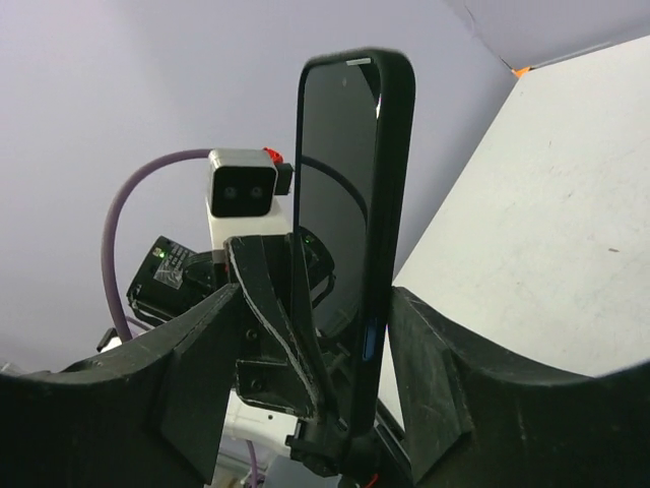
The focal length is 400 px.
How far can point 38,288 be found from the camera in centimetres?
69.1

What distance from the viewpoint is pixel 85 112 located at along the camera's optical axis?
66.9 cm

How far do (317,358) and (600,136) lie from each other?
595 mm

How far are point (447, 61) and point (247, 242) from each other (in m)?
0.78

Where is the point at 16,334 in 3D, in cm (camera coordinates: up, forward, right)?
(-16.2, 69.3, -53.7)

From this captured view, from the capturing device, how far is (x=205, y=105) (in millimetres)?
721

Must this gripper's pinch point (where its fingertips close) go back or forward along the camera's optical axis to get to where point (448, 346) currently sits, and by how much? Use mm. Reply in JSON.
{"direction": "back", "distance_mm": 61}

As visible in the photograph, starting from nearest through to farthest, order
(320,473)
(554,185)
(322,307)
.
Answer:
(322,307) → (320,473) → (554,185)

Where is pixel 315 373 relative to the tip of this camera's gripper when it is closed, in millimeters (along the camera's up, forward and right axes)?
(-43, 39, -1)

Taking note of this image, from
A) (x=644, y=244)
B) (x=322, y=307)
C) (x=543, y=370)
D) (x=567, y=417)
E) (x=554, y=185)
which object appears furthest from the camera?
(x=554, y=185)

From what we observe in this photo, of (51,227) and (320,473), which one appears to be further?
(51,227)

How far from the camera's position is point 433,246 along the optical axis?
0.78m

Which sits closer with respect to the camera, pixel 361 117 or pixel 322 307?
pixel 361 117

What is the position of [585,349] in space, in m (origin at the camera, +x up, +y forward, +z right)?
(-0.115, 0.427, 0.283)

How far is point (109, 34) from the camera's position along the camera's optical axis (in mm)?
659

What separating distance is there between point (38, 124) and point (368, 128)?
736mm

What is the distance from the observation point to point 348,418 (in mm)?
160

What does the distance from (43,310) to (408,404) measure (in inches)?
30.92

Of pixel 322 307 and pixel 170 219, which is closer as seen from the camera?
pixel 322 307

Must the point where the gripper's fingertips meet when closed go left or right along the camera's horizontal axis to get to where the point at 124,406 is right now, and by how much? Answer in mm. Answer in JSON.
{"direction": "left", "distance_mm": 26}

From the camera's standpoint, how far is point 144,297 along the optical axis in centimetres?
30.1

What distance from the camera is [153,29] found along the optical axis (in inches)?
26.65

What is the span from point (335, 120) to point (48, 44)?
28.48 inches

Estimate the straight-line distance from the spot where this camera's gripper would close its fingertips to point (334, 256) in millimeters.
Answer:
18

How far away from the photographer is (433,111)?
0.85 meters

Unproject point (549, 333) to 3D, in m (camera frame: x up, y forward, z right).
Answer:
(-0.108, 0.471, 0.270)

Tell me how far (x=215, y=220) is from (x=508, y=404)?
0.24m
